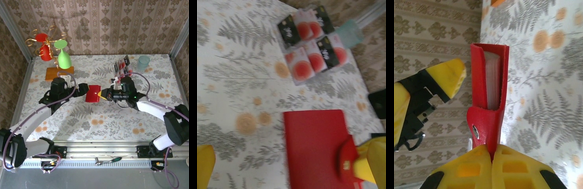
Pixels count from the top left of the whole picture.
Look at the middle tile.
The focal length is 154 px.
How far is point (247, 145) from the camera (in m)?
0.270
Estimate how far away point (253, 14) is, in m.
0.406
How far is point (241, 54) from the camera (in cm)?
33.4
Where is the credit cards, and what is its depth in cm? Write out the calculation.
Pixel: (312, 43)
Edge pixels: (308, 41), (321, 70)
Apparent span = √((321 - 308)² + (70 - 41)²) = 32 px
Real span ≈ 8.7 cm
Distance from the camera = focal length × real span / apparent span = 154 × 8.7 / 32 = 41.9 cm
